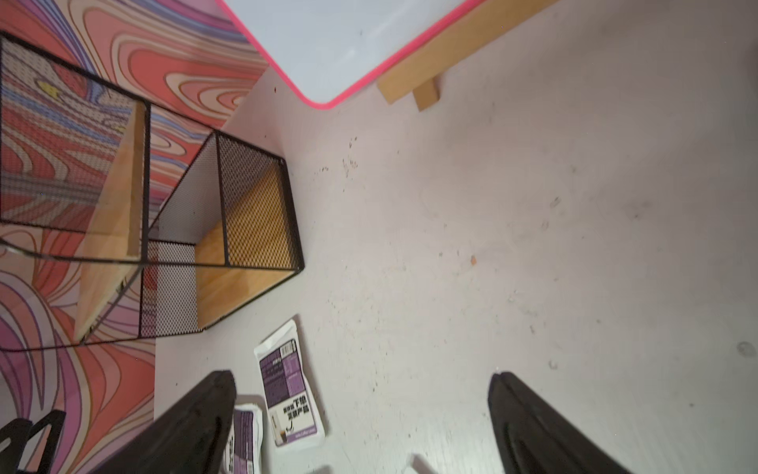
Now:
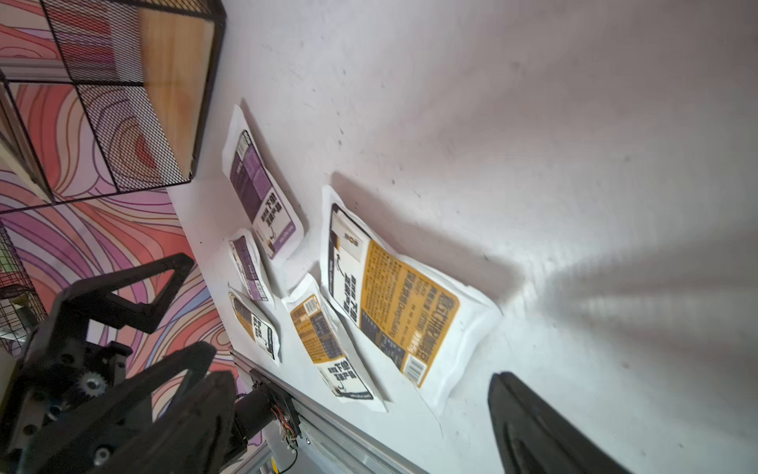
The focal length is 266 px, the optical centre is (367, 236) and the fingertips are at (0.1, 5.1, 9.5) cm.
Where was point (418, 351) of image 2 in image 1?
out of view
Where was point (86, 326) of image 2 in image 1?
out of view
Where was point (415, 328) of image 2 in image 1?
out of view
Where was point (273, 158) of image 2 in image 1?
[311, 366]
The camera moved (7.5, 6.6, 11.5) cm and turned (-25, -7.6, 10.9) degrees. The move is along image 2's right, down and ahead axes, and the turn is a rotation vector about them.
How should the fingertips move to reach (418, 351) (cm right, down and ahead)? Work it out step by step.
Same point in image 1: out of view, so can't triangulate
Depth ≈ 15.9 cm
Right of the camera ≈ 3.1 cm
Down from the camera ≈ 6.4 cm
From the fingertips = (right, down, depth) - fingertips = (3.1, 6.4, 15.9) - (0.1, 5.1, 9.5) = (3.0, 1.3, 6.4) cm
Between the fingers? no
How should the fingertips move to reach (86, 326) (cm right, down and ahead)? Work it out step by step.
Same point in image 1: out of view, so can't triangulate
Depth ≈ 20.2 cm
Right of the camera ≈ -21.5 cm
Down from the camera ≈ 6.4 cm
From the fingertips = (right, down, depth) - fingertips = (-21.5, 6.4, 20.2) - (0.1, 5.1, 9.5) = (-21.6, 1.3, 10.7) cm
Between the fingers? no
